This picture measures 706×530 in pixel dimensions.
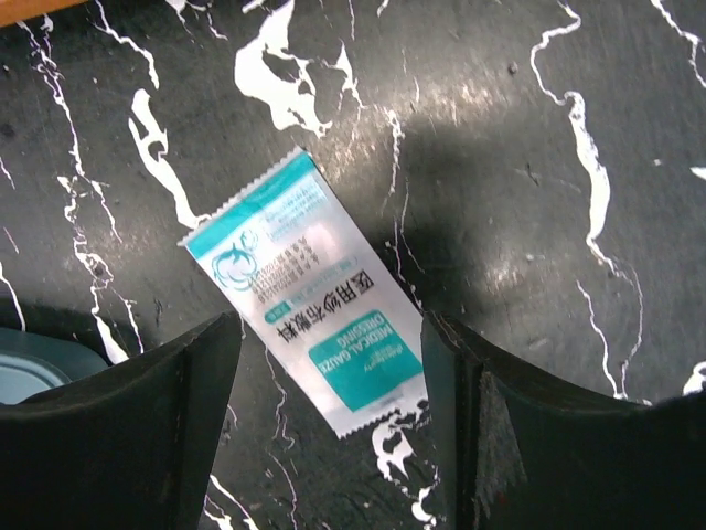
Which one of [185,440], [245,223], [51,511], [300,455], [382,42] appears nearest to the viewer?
[51,511]

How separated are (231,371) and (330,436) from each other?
0.07 meters

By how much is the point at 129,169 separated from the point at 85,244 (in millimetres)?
38

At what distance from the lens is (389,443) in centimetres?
17.9

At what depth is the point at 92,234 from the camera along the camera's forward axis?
172 millimetres

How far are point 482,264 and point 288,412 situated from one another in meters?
0.10

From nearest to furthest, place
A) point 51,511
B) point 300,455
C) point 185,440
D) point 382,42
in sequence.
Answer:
point 51,511, point 185,440, point 382,42, point 300,455

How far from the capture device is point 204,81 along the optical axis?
0.498 ft

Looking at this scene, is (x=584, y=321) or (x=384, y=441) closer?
(x=584, y=321)

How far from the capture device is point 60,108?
0.16 m

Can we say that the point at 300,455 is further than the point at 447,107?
Yes

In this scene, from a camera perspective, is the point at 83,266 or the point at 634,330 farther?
the point at 83,266

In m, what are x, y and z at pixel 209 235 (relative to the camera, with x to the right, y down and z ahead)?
(-0.055, -0.013, 0.165)

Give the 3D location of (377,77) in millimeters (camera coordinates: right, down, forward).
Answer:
(8, -64, 144)

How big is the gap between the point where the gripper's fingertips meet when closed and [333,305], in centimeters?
1.6

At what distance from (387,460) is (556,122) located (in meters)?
0.14

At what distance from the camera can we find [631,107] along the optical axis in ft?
0.45

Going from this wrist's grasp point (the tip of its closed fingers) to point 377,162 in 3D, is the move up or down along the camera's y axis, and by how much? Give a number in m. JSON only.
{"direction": "up", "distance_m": 0.054}

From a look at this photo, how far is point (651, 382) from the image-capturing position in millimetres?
158

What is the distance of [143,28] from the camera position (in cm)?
15.0

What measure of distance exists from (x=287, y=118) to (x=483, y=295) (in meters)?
0.09

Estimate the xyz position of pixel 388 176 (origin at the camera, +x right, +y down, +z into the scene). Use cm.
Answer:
(1.2, -3.2, 15.2)

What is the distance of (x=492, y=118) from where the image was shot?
14.3 cm

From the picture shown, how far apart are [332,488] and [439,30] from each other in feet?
0.60

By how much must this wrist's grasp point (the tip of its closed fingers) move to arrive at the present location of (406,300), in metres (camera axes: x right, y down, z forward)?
(0.028, -0.005, 0.012)

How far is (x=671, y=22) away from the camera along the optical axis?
0.426ft

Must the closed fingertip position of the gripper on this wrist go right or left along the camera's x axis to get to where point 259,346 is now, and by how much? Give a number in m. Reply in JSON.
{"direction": "left", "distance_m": 0.030}
